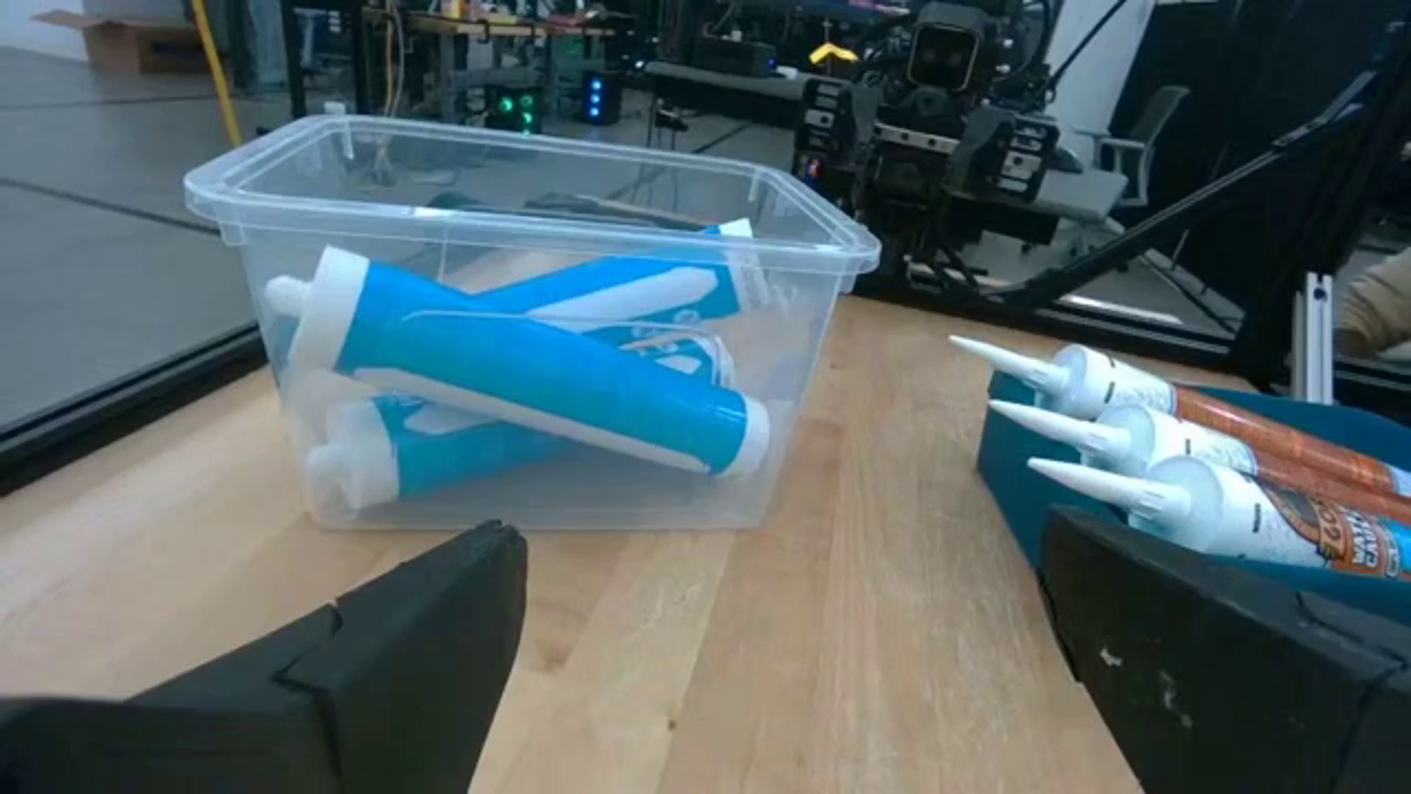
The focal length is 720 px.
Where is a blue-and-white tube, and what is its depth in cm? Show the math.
Pixel: (400, 331)
Opposite edges: (264, 293), (769, 429)
Span in pixels = sqrt((769 - 264)^2 + (429 - 293)^2) = 523 px
True span ≈ 20.2 cm
Distance = focal length * true span / span in pixels = 720 * 20.2 / 523 = 27.8 cm
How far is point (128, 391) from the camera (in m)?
0.35
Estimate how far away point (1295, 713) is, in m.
0.06
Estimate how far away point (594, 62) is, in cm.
486.1
